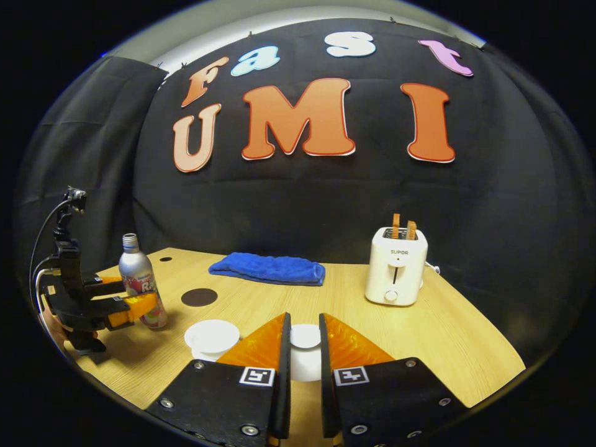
The spot at [269, 119] is how far from the camera? I need it in inches. No need to be exact.
23 inches

Which lies at the greater depth: the spot at [446, 297] or the lid seen at [305, 336]?
the spot at [446, 297]

What's the z-distance of the spot at [313, 305] from the camera? I need it in inches. No need to be exact.
16 inches

Estimate the real-world distance between the spot at [307, 210] and the lid seen at [305, 336]. I need it in inches. No need to be exact.
20 inches

For this image, determine the depth of the spot at [230, 356]. I need it in inches. No need to be exact.
3 inches

Give the depth of the spot at [205, 132] relative to the camera. I need it in inches. No need to be exact.
26 inches

Camera-to-spot at [307, 210] range? I need it in inches. No need to be exact.
24 inches

